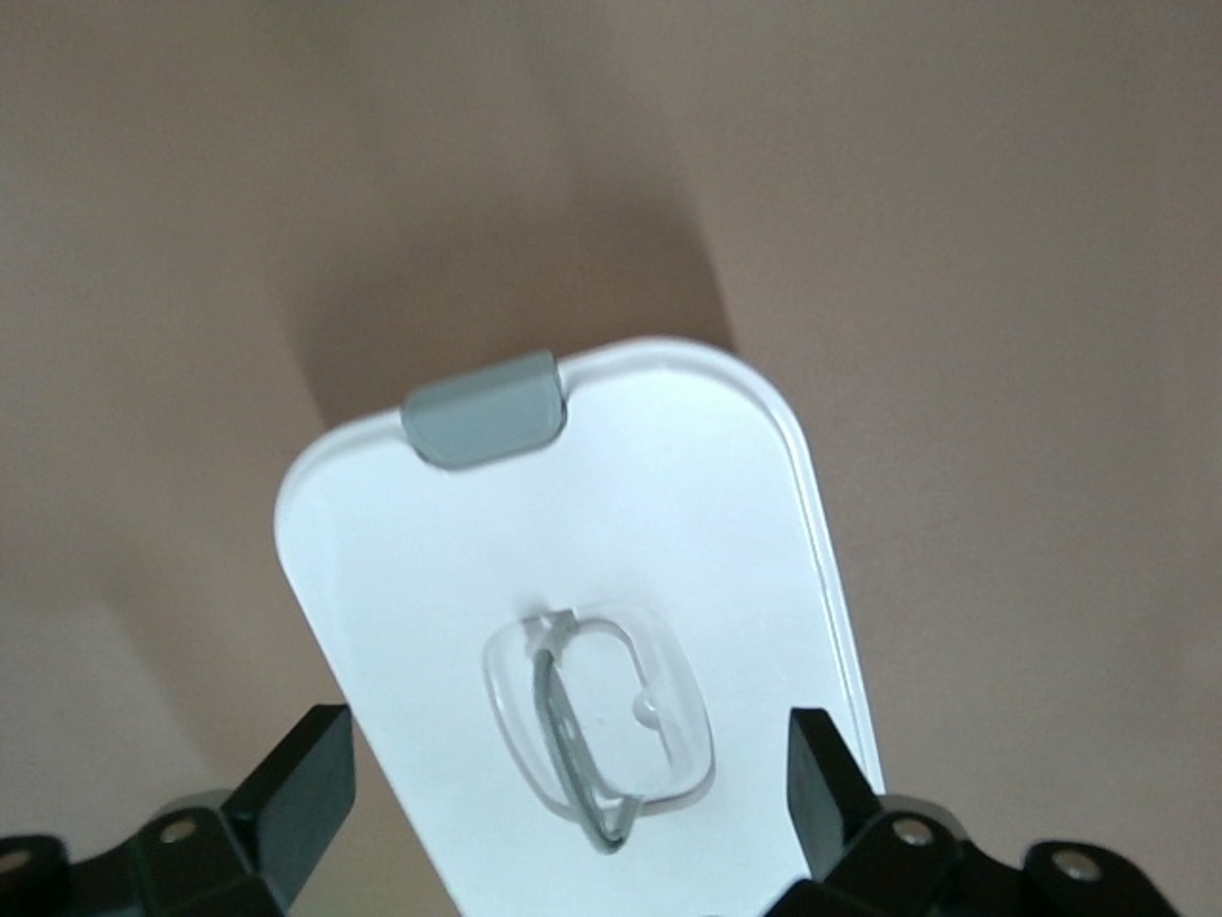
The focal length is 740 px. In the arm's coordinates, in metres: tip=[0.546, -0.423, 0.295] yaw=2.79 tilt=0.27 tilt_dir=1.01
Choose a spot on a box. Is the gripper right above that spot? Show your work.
Box: at (573, 629)
Spot straight below the gripper: (611, 494)
Gap right in the picture ≈ -0.019 m
Gap up in the picture ≈ -0.069 m
Picture right, in the arm's axes = (cos(yaw), sin(yaw)) = (cos(2.79), sin(2.79)) = (-0.939, 0.344)
Picture up, in the arm's axes = (-sin(yaw), cos(yaw)) = (-0.344, -0.939)
Move = gap right × picture right + gap up × picture up = -0.019 × (-0.939, 0.344) + (-0.069) × (-0.344, -0.939) = (0.042, 0.058) m
New position = tip + move = (0.546, -0.423) + (0.042, 0.058) = (0.588, -0.365) m
Distance to move = √(0.042² + 0.058²) = 0.072 m
Lined up (within 0.02 m)? 0.072 ≥ 0.02, so no
